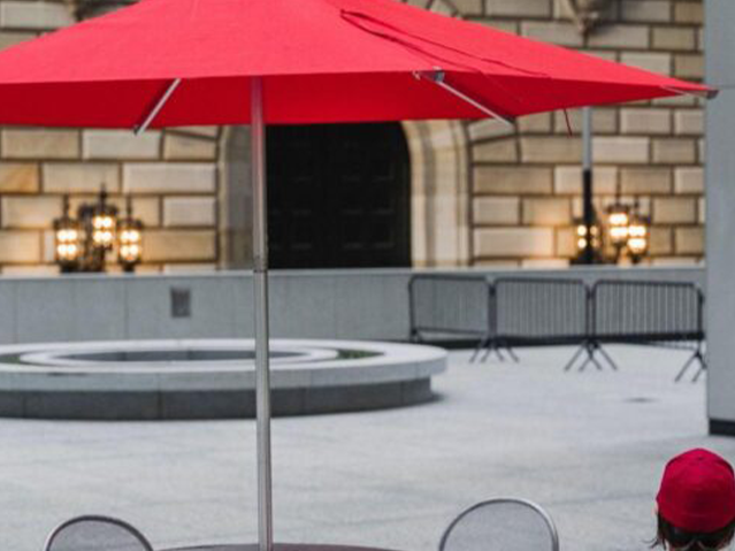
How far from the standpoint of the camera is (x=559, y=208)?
1284 inches

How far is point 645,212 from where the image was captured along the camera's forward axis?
33.2 metres

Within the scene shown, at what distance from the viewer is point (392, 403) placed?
62.2ft

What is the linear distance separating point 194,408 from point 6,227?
1213 centimetres

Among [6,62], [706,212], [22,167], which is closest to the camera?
[6,62]

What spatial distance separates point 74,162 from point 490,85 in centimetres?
2343

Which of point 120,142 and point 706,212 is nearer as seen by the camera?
point 706,212

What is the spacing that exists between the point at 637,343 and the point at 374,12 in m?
19.3

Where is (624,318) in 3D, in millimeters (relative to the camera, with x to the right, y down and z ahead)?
(3566, 592, 28614)

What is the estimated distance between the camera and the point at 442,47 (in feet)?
19.7

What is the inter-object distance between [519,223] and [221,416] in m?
15.0

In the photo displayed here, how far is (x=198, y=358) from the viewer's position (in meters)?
20.9

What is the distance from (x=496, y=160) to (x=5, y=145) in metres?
7.73

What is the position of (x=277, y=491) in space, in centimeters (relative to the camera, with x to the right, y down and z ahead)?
(-55, 133, 1271)

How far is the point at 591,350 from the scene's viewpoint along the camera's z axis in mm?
24569

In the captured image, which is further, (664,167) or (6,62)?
(664,167)

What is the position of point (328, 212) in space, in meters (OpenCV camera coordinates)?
(-0.62, -1.00, 32.43)

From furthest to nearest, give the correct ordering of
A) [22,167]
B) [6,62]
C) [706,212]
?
1. [22,167]
2. [706,212]
3. [6,62]

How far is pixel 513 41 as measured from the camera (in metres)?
6.63

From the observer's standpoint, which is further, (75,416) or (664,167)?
(664,167)

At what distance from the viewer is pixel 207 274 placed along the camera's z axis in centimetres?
2603

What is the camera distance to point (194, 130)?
30235 mm

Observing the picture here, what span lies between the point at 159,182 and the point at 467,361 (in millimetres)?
6730
